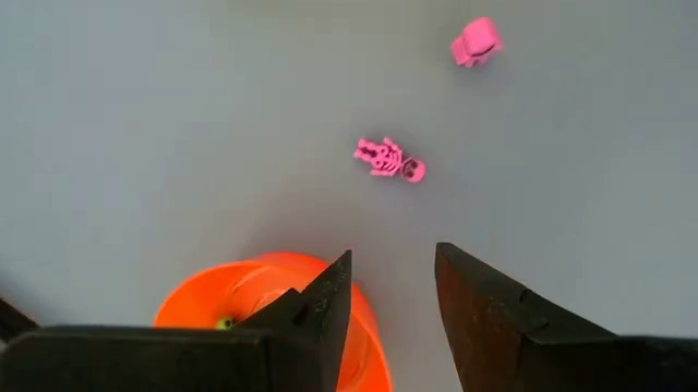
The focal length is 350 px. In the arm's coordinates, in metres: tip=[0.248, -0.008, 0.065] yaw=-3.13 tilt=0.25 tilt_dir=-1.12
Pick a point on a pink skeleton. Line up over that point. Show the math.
Pink skeleton: pixel (389, 160)
Where the gripper would land: (388, 218)
Error right in the image ≈ 0.001 m
Error up in the image ≈ 0.030 m
Image right, in the arm's axes = (cos(yaw), sin(yaw)) = (cos(-3.13), sin(-3.13)) = (-1.000, -0.012)
Image up, in the arm's axes = (-sin(yaw), cos(yaw)) = (0.012, -1.000)
Move = error right × image right + error up × image up = 0.001 × (-1.000, -0.012) + 0.030 × (0.012, -1.000) = (-0.001, -0.030) m
New position = tip + move = (0.248, -0.008) + (-0.001, -0.030) = (0.247, -0.038) m
Distance to move = √((-0.001)² + (-0.030)²) = 0.030 m
Lined up before moving (within 0.02 m)? 0.030 ≥ 0.02, so no
